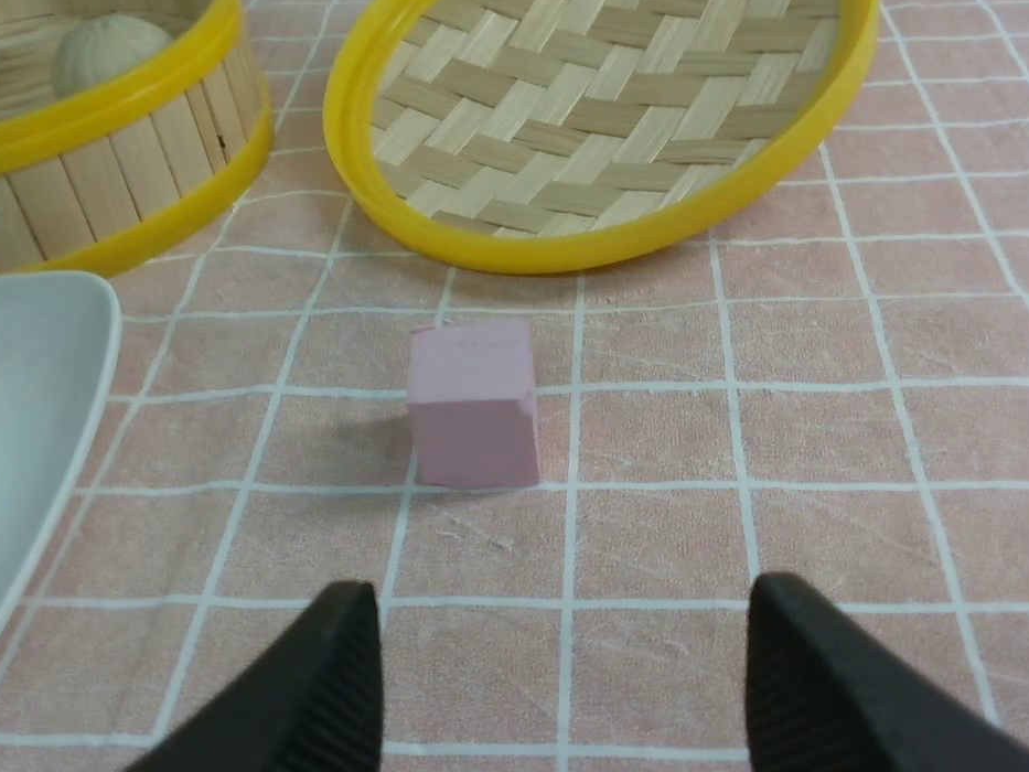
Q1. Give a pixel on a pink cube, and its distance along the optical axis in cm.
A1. (x=473, y=408), 26.9 cm

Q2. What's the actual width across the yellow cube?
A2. I don't see a yellow cube.

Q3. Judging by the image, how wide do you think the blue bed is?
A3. This photo doesn't show any blue bed.

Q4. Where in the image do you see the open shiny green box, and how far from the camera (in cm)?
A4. I don't see the open shiny green box anywhere in the frame.

